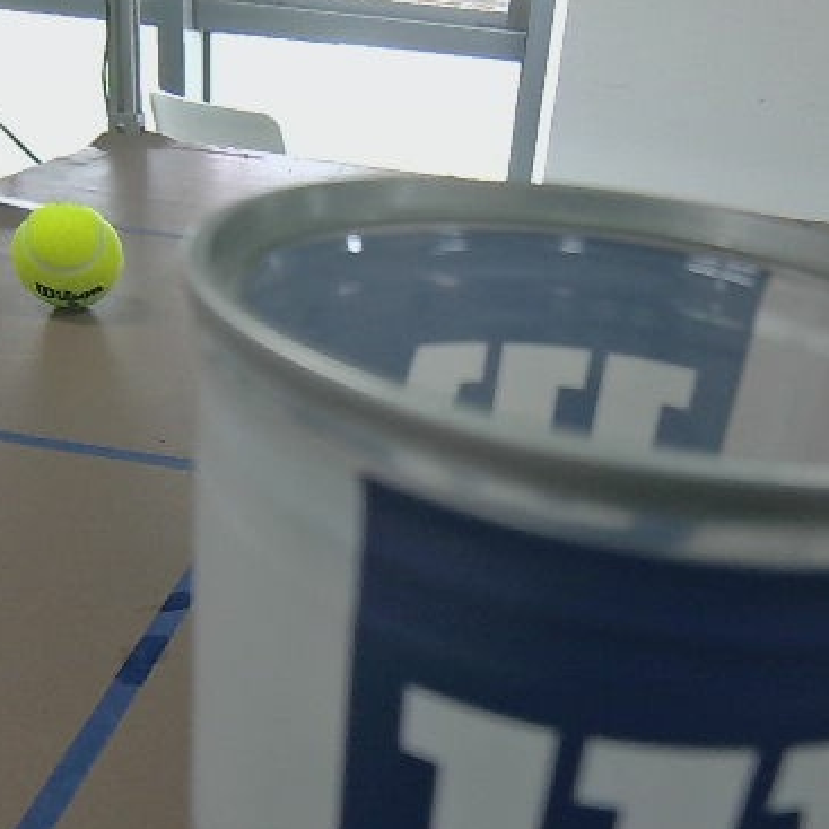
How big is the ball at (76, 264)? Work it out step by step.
Physical span ≈ 6.5 cm
Edges: (28, 215), (104, 292)
Apparent span = √((104 - 28)² + (292 - 215)²) = 108 px
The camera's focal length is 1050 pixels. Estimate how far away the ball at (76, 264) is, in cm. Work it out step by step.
Distance = focal length × physical span / apparent span = 1050 × 6.5 / 108 = 63.2 cm
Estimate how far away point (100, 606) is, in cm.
40.4
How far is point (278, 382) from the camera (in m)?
0.114
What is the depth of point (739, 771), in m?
0.134
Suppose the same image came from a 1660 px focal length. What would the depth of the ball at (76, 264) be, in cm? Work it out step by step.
Distance = focal length × physical span / apparent span = 1660 × 6.5 / 108 = 99.9 cm
